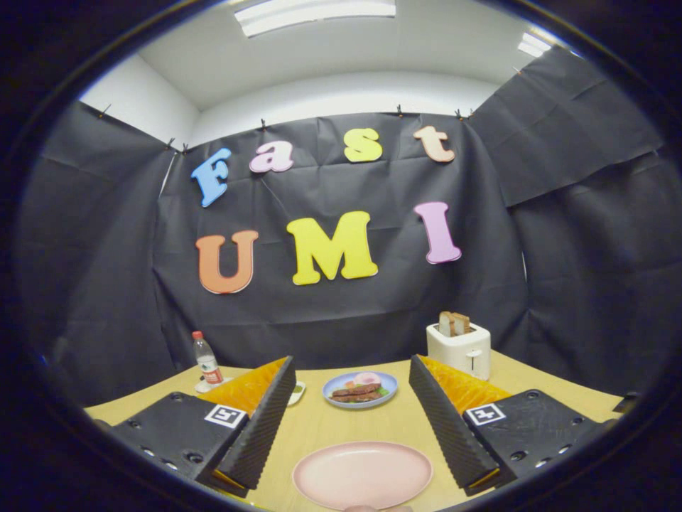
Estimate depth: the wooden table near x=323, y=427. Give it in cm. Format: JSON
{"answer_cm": 33.1}

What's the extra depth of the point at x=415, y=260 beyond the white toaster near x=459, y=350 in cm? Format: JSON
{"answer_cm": 46.6}

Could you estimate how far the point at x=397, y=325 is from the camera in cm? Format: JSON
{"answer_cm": 83.4}

